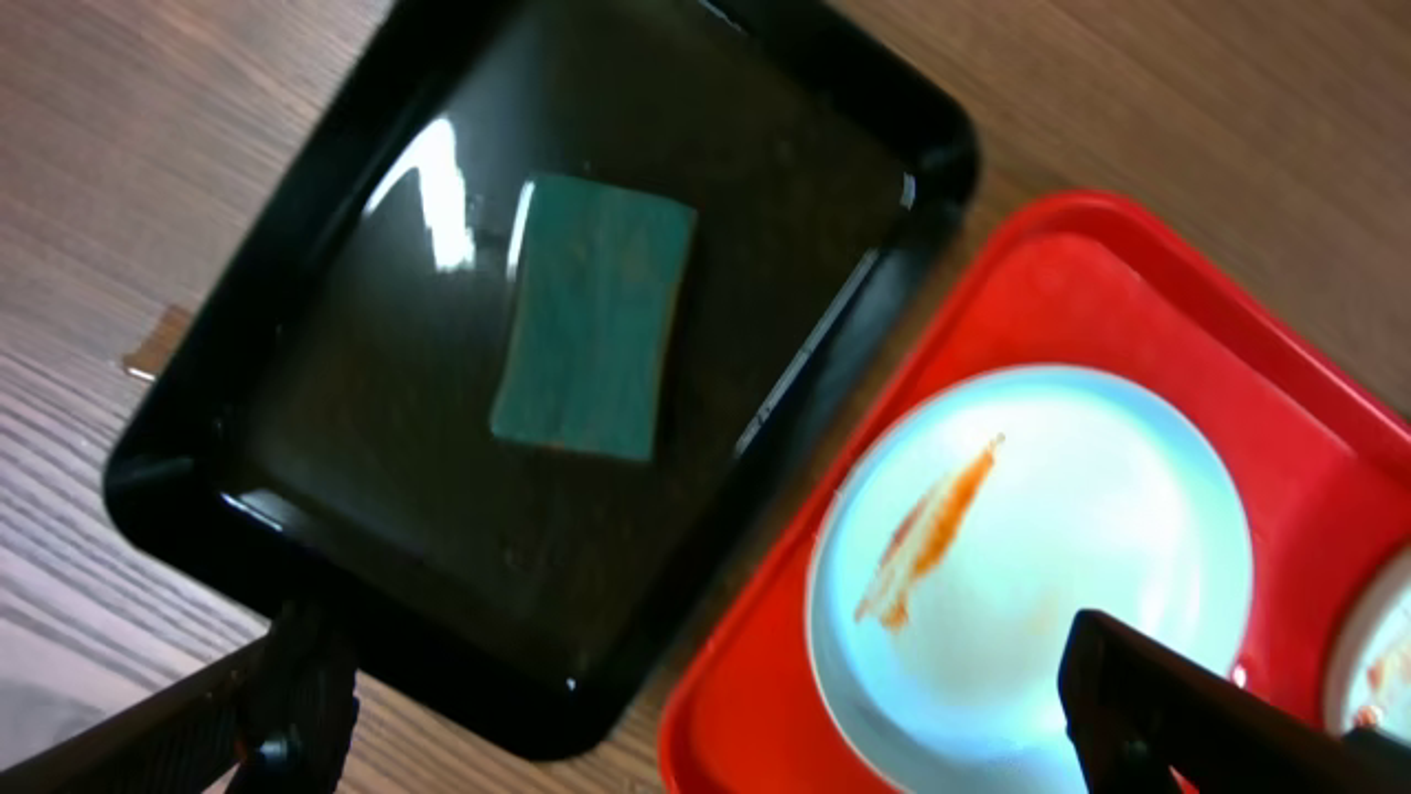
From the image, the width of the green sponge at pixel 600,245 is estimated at 5 cm.
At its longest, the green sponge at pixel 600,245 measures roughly 9 cm.
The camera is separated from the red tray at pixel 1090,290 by 29 cm.
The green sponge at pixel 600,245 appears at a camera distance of 24 cm.
